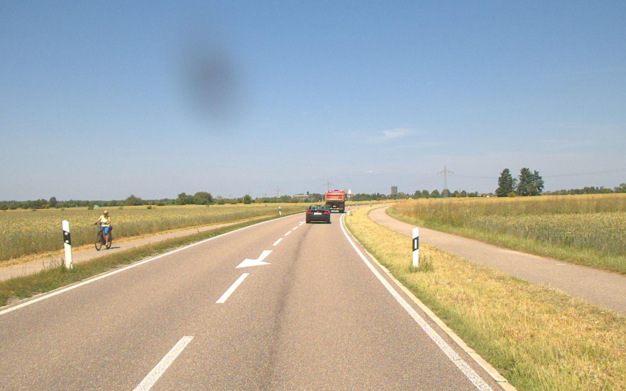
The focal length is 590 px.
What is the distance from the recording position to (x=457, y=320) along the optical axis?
755 cm

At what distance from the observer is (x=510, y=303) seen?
8820 mm

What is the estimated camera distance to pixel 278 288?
34.3 ft

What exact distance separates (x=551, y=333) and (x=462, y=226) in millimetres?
27289

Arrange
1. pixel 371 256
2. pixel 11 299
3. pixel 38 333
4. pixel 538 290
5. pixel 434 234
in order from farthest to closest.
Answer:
pixel 434 234 > pixel 371 256 > pixel 538 290 > pixel 11 299 > pixel 38 333

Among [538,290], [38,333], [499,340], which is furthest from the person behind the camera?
[538,290]

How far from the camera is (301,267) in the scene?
45.2 ft

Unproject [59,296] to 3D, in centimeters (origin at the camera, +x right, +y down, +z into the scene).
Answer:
(-397, 151, 926)

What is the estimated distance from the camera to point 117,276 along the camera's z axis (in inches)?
467

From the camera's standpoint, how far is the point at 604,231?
68.6ft

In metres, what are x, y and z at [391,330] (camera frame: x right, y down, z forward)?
(0.95, 1.55, 7.10)

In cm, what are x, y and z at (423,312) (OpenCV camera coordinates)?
(156, 159, 832)

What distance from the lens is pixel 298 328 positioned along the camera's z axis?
7122 mm

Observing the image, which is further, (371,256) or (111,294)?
(371,256)

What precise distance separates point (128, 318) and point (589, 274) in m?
10.5

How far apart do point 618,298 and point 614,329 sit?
331cm

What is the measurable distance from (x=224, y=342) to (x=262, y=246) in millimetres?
13363

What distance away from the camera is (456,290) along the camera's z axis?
9.55 metres

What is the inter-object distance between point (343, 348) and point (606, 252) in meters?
13.2

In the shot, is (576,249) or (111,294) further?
(576,249)

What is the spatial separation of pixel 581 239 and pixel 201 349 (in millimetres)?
16629

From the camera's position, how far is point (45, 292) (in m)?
10.0

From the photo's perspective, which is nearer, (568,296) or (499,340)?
(499,340)
